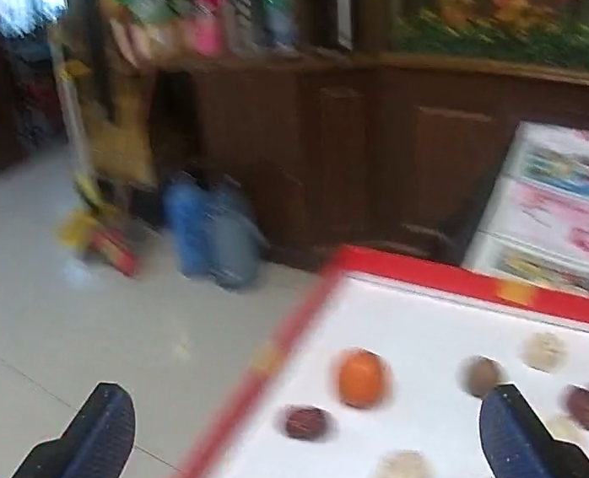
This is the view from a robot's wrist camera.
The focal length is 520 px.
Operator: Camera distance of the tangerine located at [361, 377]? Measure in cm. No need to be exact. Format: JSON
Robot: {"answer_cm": 28}
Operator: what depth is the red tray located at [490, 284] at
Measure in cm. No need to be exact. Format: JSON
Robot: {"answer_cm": 36}
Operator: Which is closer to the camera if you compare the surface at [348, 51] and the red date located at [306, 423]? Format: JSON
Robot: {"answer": "red date located at [306, 423]"}
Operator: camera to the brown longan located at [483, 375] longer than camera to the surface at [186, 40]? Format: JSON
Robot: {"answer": false}
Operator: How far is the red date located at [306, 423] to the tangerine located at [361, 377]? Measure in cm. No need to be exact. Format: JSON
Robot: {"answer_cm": 4}
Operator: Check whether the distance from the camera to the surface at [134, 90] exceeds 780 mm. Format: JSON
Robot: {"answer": true}
